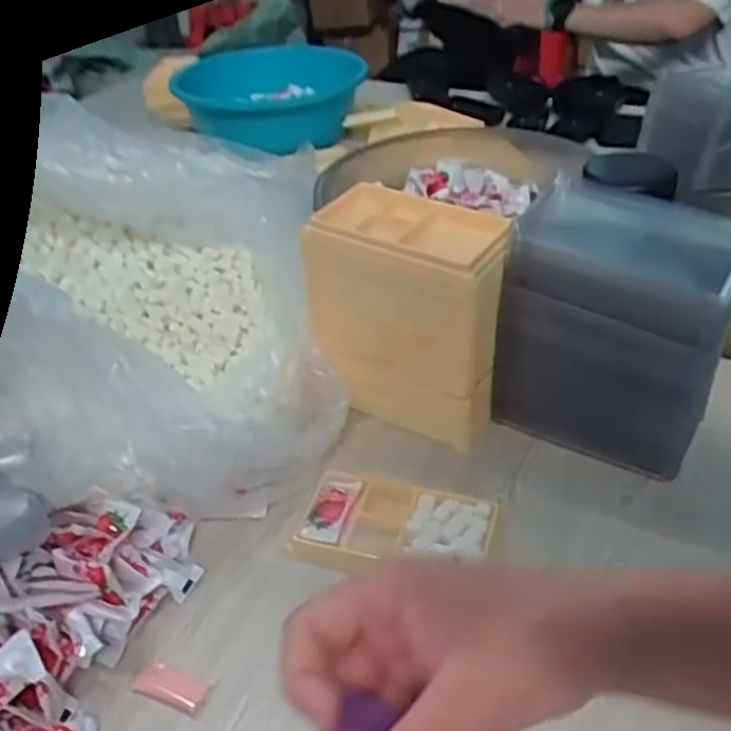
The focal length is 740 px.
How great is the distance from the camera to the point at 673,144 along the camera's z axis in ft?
2.448

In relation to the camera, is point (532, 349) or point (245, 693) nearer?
point (245, 693)

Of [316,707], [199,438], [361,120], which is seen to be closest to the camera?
[316,707]

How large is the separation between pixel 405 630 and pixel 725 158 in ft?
2.329

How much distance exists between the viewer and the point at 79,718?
0.408 m

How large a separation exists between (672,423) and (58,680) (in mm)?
413

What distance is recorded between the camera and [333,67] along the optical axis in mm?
1189

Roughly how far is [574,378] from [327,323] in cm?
18.8

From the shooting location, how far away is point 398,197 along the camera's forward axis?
55.8cm

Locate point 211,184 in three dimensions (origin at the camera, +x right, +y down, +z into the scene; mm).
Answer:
(-132, -155, 635)

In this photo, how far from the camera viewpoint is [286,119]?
1063 millimetres

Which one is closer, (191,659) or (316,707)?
(316,707)

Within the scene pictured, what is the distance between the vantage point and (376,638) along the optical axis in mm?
267

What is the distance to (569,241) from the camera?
56.7 cm

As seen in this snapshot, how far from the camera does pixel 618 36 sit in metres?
1.603

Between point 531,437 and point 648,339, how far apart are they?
135 millimetres

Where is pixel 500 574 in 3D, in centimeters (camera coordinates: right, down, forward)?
(4.9, 7.5, 26.7)

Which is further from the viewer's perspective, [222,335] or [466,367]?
[222,335]

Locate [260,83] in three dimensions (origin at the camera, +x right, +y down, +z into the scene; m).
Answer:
(-0.176, -0.471, 1.241)

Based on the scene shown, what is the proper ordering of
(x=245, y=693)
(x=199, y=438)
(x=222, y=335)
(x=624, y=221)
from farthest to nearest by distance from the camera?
(x=222, y=335)
(x=624, y=221)
(x=199, y=438)
(x=245, y=693)

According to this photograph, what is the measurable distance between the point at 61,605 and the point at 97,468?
8.7cm

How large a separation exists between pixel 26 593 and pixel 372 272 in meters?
0.298

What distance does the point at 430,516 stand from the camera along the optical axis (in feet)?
1.658
